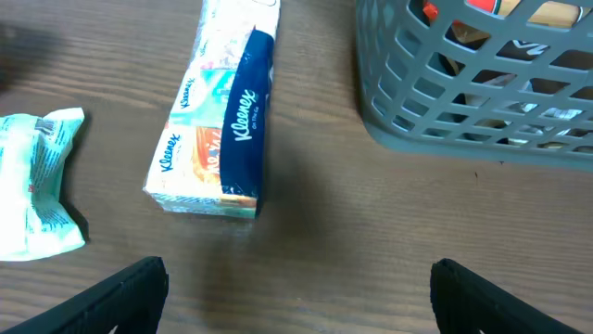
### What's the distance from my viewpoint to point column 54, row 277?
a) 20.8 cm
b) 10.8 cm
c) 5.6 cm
a) 20.8 cm

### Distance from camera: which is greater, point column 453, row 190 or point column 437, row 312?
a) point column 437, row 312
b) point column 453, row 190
b) point column 453, row 190

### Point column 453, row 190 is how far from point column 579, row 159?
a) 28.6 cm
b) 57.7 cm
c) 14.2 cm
c) 14.2 cm

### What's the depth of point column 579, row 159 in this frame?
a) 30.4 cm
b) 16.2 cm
a) 30.4 cm

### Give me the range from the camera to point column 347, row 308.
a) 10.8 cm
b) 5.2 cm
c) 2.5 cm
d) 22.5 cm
d) 22.5 cm

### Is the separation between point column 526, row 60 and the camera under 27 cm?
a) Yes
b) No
a) Yes

